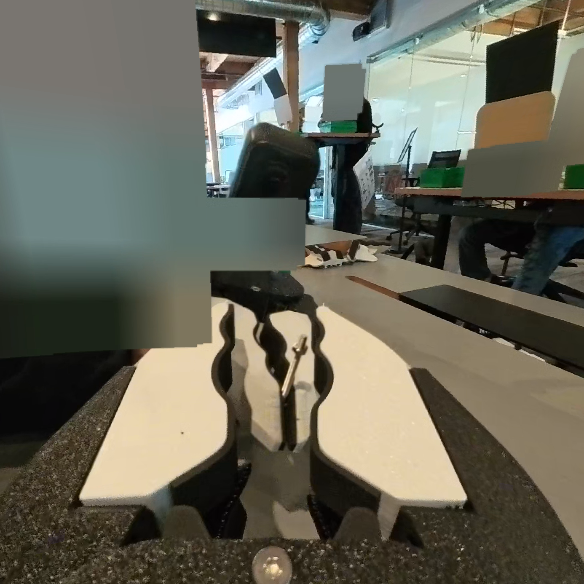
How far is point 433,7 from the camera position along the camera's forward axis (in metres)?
4.42

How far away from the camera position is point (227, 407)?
76mm

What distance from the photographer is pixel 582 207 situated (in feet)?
4.71

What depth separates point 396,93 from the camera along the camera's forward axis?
5141 millimetres

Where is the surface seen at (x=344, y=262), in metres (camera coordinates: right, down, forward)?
(0.097, -0.050, 0.688)

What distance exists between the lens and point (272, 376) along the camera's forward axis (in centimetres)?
13.9

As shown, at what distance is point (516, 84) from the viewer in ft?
5.55

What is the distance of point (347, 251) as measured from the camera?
2.551ft

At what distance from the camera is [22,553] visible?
0.150 ft

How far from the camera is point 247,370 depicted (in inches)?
5.47

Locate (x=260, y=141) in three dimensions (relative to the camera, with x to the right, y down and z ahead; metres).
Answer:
(-0.018, -0.077, 0.191)

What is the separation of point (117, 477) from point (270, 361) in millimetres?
119

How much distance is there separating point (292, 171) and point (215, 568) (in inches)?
7.49

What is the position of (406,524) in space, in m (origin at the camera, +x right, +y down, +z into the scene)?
(0.020, 0.042, 0.056)

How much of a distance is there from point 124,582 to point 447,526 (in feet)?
0.17

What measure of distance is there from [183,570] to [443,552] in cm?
4.0
